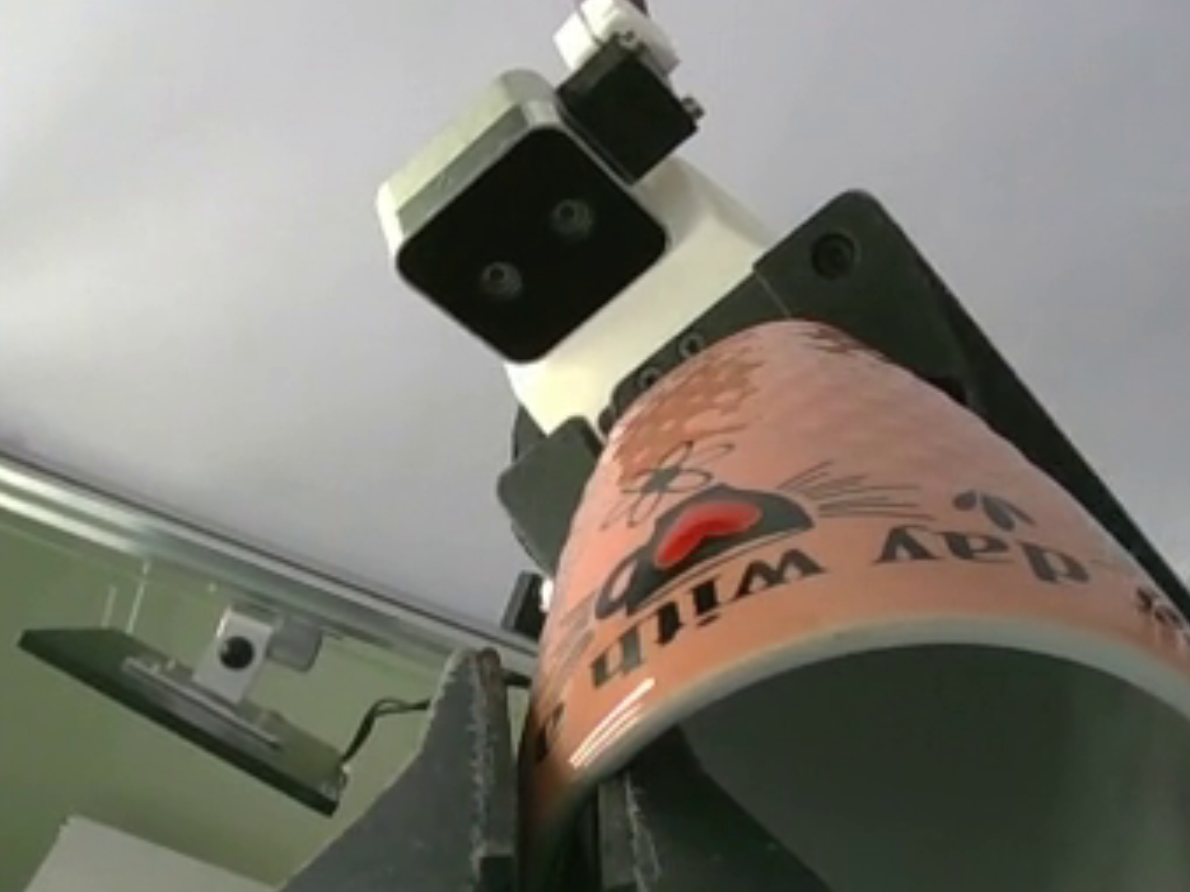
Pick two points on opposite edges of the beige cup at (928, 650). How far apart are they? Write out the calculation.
True span: about 5.5 cm
Endpoints: (529, 723), (1170, 607)
Apparent span = sqrt((1170 - 529)^2 + (723 - 607)^2) = 651 px
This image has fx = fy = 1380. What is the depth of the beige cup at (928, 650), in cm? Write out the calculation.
Depth = focal length * true span / apparent span = 1380 * 5.5 / 651 = 11.7 cm
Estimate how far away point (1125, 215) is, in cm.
80.9
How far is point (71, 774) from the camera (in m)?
2.267
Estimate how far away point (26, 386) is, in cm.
90.8
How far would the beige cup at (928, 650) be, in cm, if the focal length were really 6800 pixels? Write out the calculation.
Depth = focal length * true span / apparent span = 6800 * 5.5 / 651 = 57.5 cm
